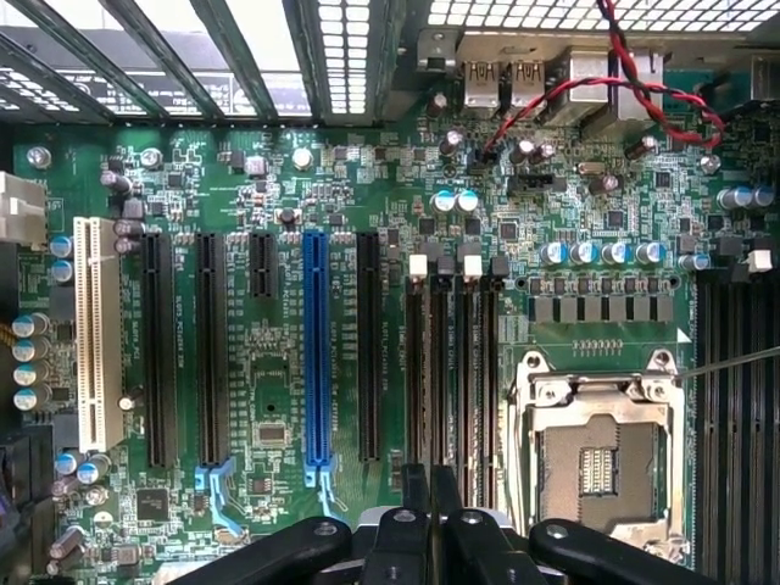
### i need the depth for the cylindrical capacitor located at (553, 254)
The cylindrical capacitor located at (553, 254) lies at roughly 191mm from the camera.

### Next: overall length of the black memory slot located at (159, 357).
Taking its longest dimension, the black memory slot located at (159, 357) measures about 89mm.

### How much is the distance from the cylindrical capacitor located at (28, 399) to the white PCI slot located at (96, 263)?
The distance separating the cylindrical capacitor located at (28, 399) and the white PCI slot located at (96, 263) is roughly 58mm.

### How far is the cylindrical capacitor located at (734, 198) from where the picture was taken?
The depth of the cylindrical capacitor located at (734, 198) is 195mm.

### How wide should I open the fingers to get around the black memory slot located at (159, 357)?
The width across the black memory slot located at (159, 357) works out to 12mm.

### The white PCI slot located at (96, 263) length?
The real-world length of the white PCI slot located at (96, 263) comes to approximately 85mm.

